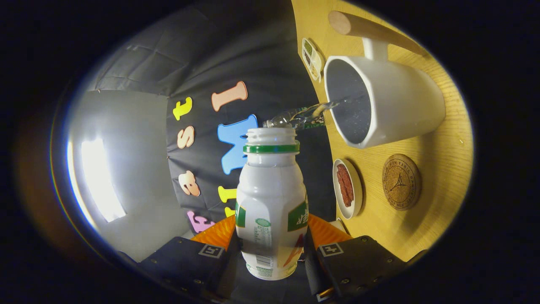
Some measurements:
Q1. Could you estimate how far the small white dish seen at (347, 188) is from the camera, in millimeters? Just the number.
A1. 286

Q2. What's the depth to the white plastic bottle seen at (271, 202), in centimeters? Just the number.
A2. 8.0

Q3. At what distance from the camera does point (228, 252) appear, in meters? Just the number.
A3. 0.065

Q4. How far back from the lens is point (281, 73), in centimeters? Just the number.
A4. 71.0

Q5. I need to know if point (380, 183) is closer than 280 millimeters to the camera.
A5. Yep.

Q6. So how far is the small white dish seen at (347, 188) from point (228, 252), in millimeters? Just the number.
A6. 300

